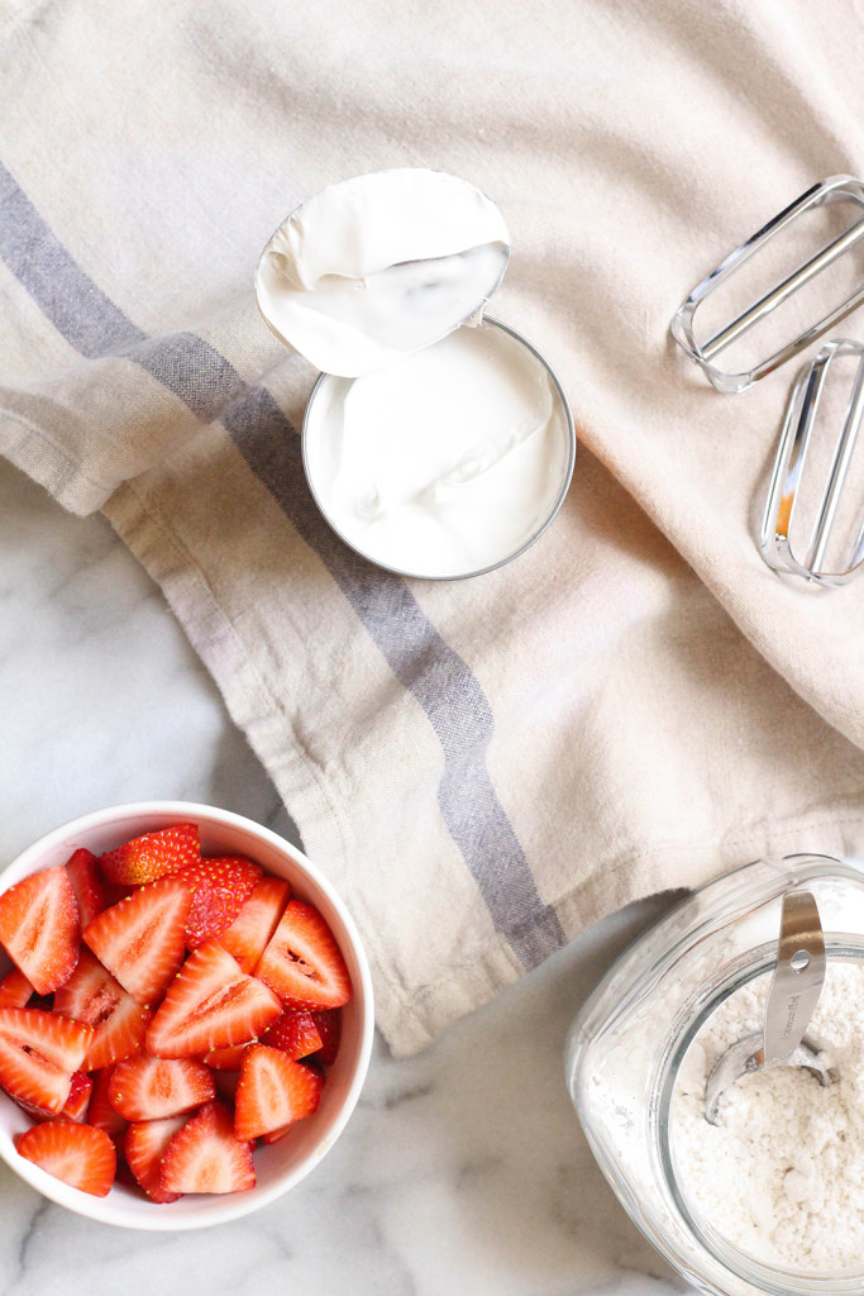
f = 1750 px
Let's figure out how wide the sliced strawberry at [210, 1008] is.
Approx. 26 mm.
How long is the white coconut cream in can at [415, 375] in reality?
Approx. 122 mm.
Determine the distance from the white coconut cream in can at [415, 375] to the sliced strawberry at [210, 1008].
Approx. 193 mm.
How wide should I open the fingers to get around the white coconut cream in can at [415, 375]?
Approx. 68 mm.
